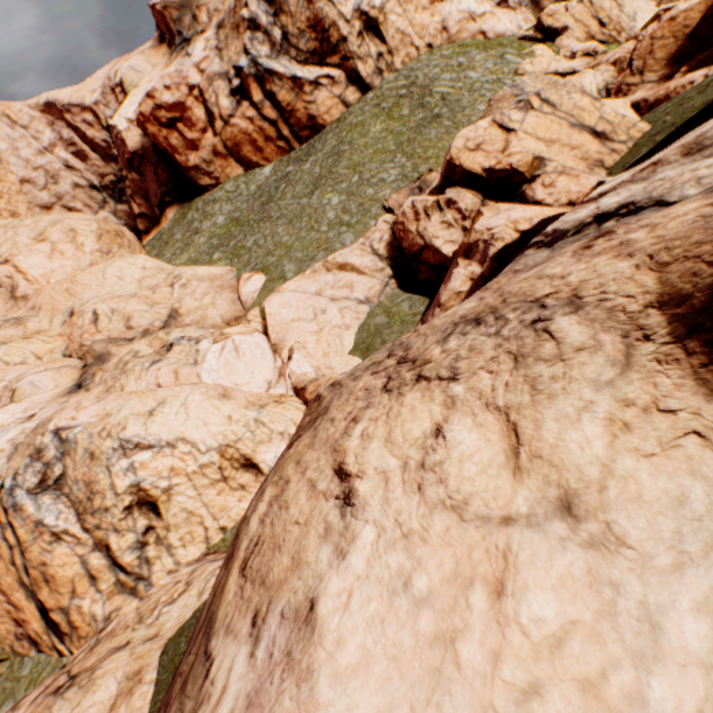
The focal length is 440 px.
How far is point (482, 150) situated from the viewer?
24.9 m

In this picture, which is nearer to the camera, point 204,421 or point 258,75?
point 204,421

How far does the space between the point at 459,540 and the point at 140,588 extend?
21697 millimetres

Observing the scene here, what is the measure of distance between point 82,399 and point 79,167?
61.9m

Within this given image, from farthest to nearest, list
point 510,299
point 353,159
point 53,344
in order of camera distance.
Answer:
1. point 353,159
2. point 53,344
3. point 510,299

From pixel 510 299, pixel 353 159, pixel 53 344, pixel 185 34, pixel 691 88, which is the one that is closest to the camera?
pixel 510 299

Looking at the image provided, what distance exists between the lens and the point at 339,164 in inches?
1570

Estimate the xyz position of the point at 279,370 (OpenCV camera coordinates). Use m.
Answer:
(-4.33, 0.87, 24.77)

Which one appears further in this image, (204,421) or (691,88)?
(691,88)

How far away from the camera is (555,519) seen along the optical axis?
1.39m

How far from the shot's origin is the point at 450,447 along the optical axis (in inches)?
74.8

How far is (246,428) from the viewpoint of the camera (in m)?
21.1

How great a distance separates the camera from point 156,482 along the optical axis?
61.0 feet

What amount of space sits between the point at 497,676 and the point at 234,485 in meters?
20.8

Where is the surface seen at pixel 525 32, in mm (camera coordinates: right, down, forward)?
(18574, -35422, 49332)

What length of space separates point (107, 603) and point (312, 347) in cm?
1543

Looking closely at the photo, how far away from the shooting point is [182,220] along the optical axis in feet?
175

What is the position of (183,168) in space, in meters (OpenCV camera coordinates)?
(-20.36, -22.05, 53.36)

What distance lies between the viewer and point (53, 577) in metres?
18.1

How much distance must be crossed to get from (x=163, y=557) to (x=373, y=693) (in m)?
21.3

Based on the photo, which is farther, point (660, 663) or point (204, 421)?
point (204, 421)

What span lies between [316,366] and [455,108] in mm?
28790

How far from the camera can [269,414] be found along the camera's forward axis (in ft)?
72.6
